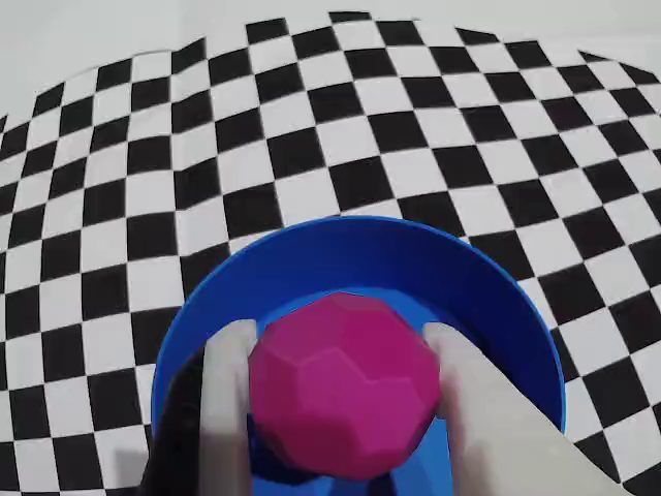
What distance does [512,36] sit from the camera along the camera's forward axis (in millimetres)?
255

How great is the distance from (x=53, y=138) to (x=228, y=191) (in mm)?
104

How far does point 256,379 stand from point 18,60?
0.926 feet

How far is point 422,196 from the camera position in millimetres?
201

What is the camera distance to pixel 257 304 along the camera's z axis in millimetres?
169

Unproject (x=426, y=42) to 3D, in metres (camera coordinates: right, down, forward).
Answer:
(0.025, -0.092, 0.247)

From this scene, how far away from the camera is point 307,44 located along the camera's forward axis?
24.1 cm

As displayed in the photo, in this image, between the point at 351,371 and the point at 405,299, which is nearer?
the point at 351,371

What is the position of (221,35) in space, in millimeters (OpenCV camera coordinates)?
(-73, -101, 251)

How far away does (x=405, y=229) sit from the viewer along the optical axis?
0.501 ft

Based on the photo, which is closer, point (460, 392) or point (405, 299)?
point (460, 392)

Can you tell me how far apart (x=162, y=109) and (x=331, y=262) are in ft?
0.392

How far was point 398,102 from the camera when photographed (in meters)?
0.224

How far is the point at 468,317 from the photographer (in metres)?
0.170

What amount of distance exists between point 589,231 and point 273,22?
0.173m

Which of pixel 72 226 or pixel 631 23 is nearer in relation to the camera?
pixel 72 226

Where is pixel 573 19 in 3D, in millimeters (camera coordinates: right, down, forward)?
(109, -121, 266)

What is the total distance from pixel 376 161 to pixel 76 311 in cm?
12.4

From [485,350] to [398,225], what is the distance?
51mm

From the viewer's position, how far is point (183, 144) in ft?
0.718

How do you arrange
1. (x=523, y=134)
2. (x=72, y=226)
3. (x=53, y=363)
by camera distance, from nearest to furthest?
(x=53, y=363) → (x=72, y=226) → (x=523, y=134)

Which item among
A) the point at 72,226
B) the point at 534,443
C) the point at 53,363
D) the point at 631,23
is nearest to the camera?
the point at 534,443

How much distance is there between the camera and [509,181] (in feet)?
0.683
